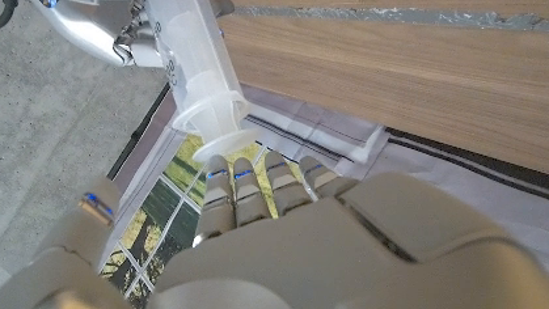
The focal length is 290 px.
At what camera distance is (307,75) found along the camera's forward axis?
56.2cm

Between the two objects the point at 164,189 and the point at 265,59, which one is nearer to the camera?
the point at 265,59

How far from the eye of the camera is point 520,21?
27.8 centimetres

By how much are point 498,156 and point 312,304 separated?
1.712ft

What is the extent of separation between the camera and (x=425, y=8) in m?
0.313

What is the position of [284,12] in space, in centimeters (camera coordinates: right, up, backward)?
(1.3, 19.1, -43.1)

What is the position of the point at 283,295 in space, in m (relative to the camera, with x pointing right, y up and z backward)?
(0.002, -0.027, -0.062)

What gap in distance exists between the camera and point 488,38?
30.8 centimetres

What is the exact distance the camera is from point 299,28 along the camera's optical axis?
44.6cm

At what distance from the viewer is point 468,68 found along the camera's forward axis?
353 millimetres

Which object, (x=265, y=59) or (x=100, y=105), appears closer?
(x=265, y=59)

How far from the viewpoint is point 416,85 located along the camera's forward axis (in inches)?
16.78

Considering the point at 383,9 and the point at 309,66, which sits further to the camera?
the point at 309,66

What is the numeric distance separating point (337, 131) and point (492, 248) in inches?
22.25

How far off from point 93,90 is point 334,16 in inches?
28.80

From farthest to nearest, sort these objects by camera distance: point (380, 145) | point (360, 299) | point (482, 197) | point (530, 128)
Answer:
point (380, 145) > point (482, 197) > point (530, 128) > point (360, 299)

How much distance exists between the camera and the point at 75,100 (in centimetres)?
77.2

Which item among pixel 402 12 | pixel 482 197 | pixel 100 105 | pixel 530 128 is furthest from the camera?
pixel 100 105

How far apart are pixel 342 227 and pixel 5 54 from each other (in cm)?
89.1

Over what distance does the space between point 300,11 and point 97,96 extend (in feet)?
2.252

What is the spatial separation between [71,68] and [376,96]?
30.18 inches

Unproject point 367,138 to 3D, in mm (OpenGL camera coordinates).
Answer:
(174, 29, -584)

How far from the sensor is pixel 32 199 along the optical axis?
0.765m
